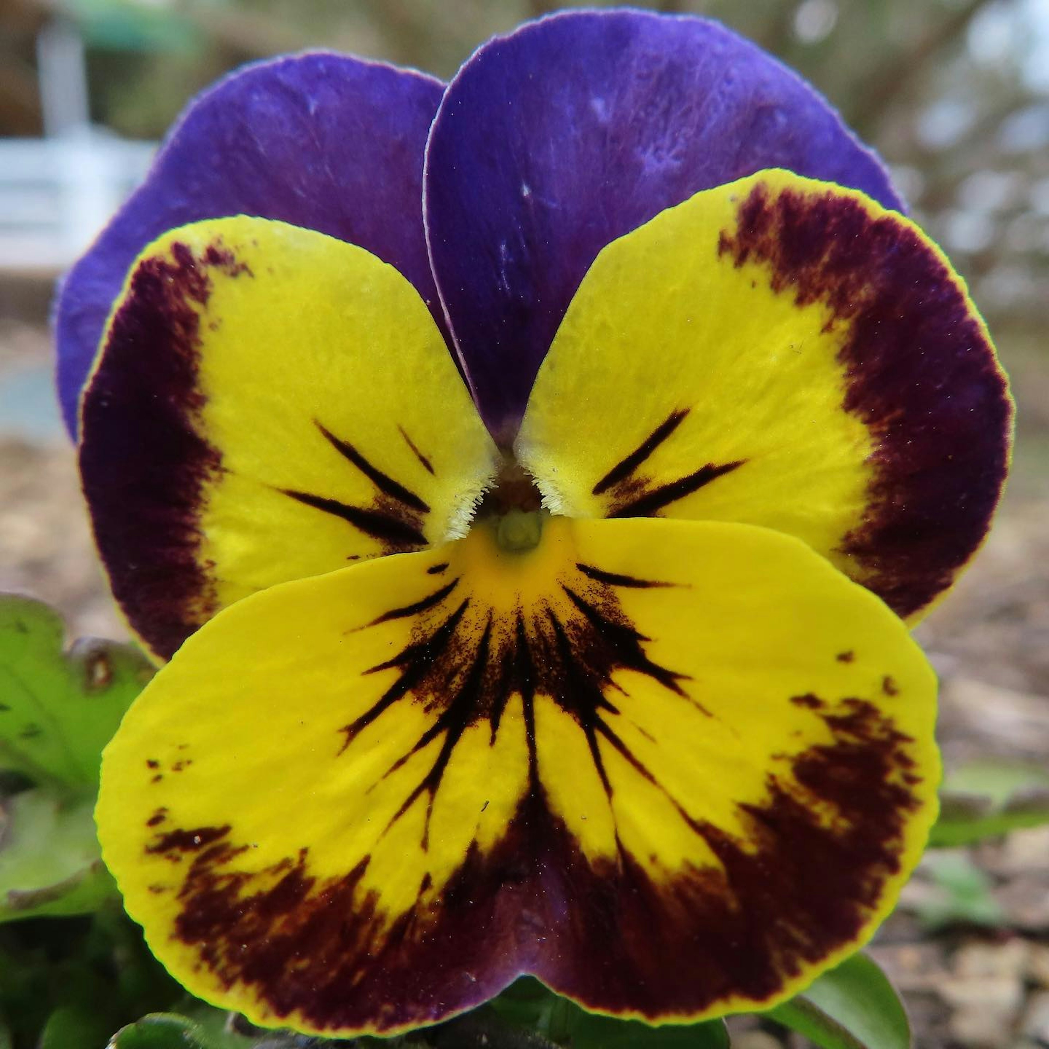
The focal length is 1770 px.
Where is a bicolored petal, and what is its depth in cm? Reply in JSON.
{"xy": [526, 781], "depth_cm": 9.7}
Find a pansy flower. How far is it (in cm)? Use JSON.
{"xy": [527, 524], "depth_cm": 10.2}
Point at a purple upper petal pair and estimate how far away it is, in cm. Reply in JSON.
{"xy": [483, 180], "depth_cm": 10.1}
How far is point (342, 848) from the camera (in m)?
0.094
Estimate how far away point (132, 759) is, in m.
0.093
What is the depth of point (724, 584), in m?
0.092
